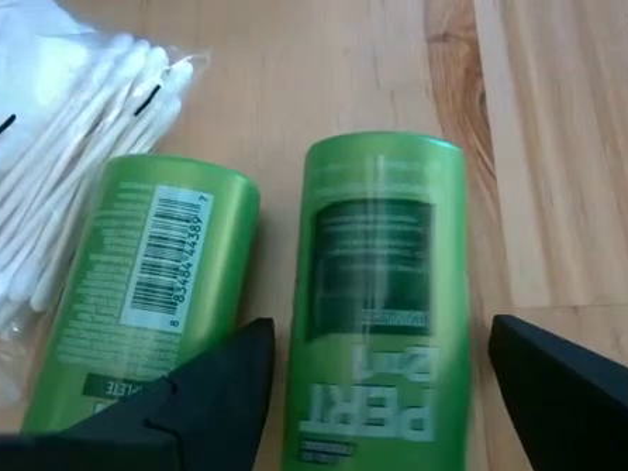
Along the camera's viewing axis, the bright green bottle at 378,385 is nine centimetres out.
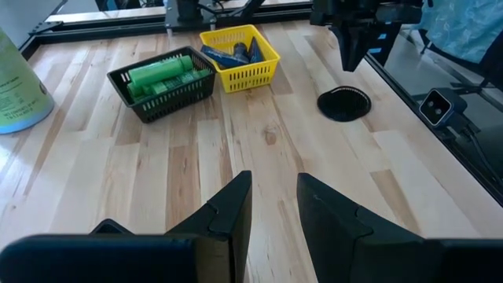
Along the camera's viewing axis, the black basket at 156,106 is thirty-nine centimetres out.
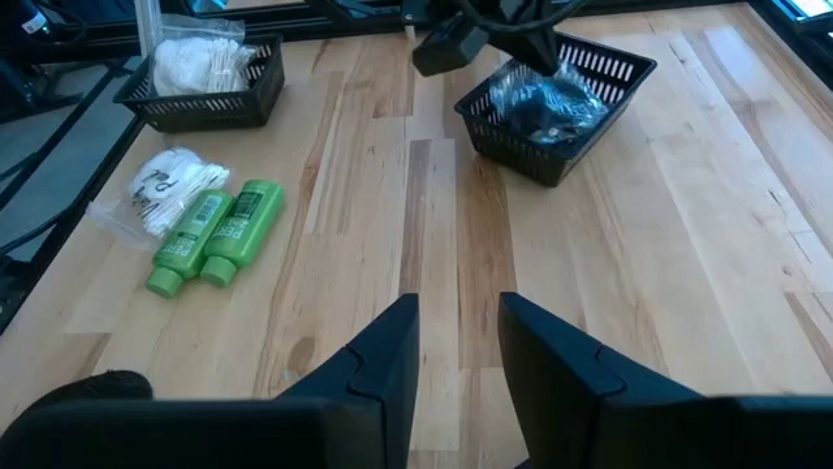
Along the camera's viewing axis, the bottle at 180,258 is thirty-three centimetres out.
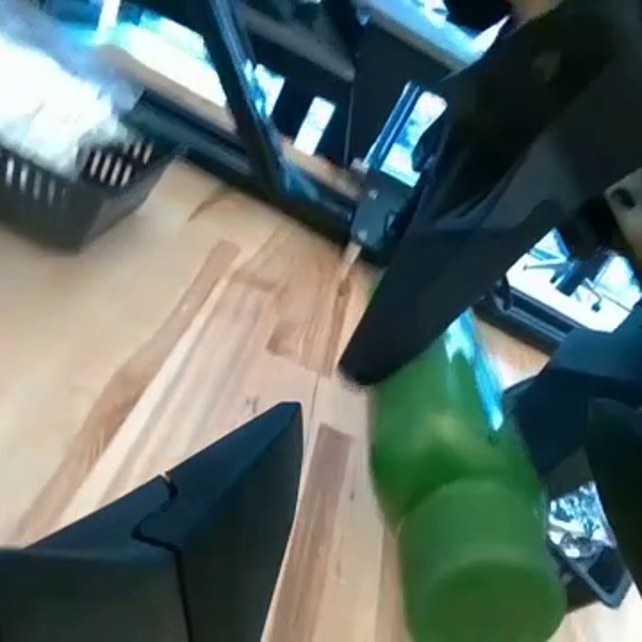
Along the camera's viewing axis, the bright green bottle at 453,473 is nine centimetres out.
